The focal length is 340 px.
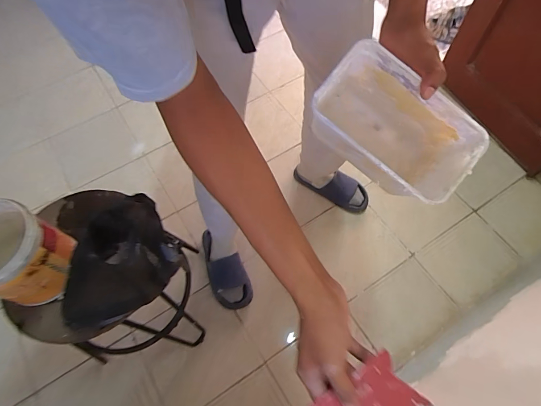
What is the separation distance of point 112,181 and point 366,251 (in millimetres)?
977

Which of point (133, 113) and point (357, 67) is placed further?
point (133, 113)

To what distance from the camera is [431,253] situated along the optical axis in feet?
3.837

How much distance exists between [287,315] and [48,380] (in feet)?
2.440

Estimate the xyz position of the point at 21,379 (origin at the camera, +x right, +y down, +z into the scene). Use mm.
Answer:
(-731, 517, 1016)

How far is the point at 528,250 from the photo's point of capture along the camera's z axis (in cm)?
115.2

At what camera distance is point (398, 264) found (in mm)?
1161

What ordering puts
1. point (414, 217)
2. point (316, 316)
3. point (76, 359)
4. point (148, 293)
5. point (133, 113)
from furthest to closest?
1. point (133, 113)
2. point (414, 217)
3. point (76, 359)
4. point (148, 293)
5. point (316, 316)

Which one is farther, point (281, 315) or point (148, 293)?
point (281, 315)

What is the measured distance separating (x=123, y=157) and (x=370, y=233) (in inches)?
40.63

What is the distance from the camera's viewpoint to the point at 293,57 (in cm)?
157.0

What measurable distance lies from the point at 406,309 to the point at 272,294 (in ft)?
1.432

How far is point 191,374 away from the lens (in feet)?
3.360

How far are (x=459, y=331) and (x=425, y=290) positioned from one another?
0.150m

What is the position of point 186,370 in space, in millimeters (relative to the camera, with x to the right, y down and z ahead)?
(-254, 506, 1033)

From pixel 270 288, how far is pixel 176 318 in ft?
1.126

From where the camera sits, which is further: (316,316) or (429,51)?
(429,51)

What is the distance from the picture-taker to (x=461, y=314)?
107.2 centimetres

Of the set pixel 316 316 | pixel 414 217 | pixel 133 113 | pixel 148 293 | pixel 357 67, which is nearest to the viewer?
pixel 316 316

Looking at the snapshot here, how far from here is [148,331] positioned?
1.131 meters

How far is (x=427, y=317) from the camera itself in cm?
108.0

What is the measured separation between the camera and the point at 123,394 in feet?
3.343

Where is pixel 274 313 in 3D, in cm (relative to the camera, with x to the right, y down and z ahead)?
(1.3, 36.2, 111.8)
